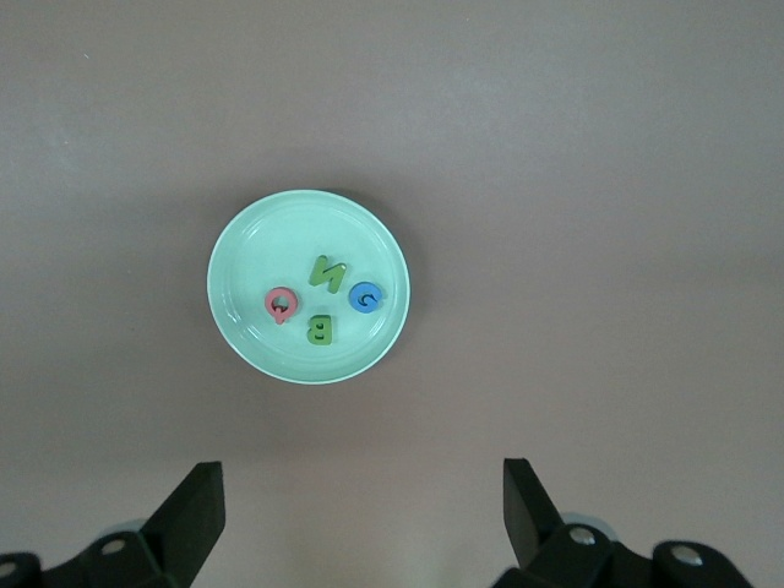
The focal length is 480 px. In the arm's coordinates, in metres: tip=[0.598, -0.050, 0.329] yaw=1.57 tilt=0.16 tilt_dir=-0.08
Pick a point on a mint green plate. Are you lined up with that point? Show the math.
Mint green plate: pixel (267, 250)
Where the gripper would land: (384, 267)
Gap right in the picture ≈ -0.117 m
Gap up in the picture ≈ 0.018 m
Picture right, in the arm's axes = (cos(yaw), sin(yaw)) = (cos(1.57), sin(1.57)) = (0.001, 1.000)
Picture up, in the arm's axes = (-sin(yaw), cos(yaw)) = (-1.000, 0.001)
Move = gap right × picture right + gap up × picture up = -0.117 × (0.001, 1.000) + 0.018 × (-1.000, 0.001) = (-0.018, -0.117) m
New position = tip + move = (0.598, -0.050) + (-0.018, -0.117) = (0.580, -0.167) m
Length of the move = √((-0.018)² + (-0.117)²) = 0.118 m
Lined up (within 0.02 m)? 0.118 ≥ 0.02, so no
